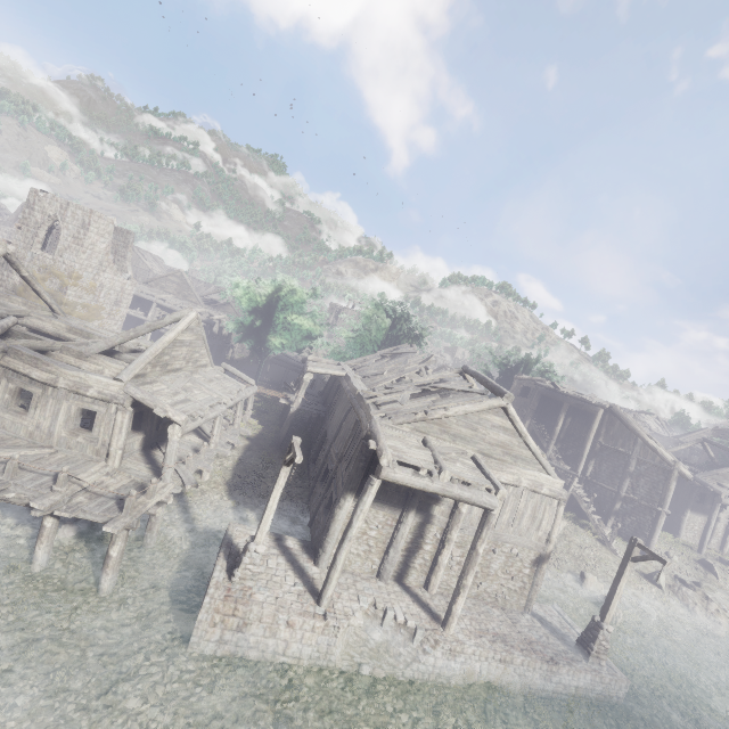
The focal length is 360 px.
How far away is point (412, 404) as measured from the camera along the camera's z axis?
14.7 meters

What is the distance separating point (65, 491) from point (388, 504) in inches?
424

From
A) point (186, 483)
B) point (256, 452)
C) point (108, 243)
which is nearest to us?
point (186, 483)

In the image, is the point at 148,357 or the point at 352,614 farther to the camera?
the point at 148,357

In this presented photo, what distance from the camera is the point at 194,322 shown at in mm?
17531

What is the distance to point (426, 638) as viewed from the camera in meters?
12.3

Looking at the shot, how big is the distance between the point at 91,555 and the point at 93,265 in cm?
2407

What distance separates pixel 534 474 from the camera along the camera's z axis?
15.5m

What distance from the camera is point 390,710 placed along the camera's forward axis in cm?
1059

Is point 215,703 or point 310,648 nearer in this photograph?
point 215,703

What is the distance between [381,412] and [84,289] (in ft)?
88.8

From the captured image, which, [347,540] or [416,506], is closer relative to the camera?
[347,540]

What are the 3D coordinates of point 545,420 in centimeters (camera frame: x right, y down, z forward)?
(1547, 483, 3123)

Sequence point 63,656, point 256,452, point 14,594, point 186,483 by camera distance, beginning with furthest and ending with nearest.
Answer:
point 256,452, point 186,483, point 14,594, point 63,656

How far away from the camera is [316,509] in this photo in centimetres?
1609

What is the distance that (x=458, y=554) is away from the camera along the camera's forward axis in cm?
1505

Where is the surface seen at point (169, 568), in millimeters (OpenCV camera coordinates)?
(-6900, 7222, 12875)

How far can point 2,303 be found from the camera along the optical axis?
19.3 meters

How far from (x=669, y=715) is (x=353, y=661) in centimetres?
1274

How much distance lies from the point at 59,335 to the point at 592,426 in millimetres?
34599

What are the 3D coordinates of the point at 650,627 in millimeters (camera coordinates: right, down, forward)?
(14896, 13652, 18953)

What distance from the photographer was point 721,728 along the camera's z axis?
552 inches

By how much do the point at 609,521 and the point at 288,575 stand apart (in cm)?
2528
